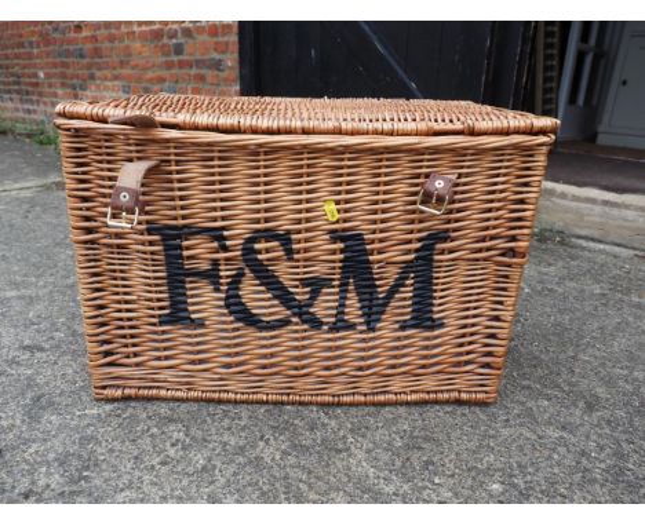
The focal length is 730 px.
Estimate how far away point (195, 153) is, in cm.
87.2
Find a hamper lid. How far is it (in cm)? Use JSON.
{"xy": [313, 114], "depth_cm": 91.0}
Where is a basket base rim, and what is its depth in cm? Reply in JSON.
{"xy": [292, 398], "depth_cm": 98.0}
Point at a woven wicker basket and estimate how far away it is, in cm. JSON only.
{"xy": [299, 247], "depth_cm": 91.7}
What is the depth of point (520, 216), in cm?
91.7
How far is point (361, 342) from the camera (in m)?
0.968
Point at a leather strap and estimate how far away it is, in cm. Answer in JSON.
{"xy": [130, 187], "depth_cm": 85.1}
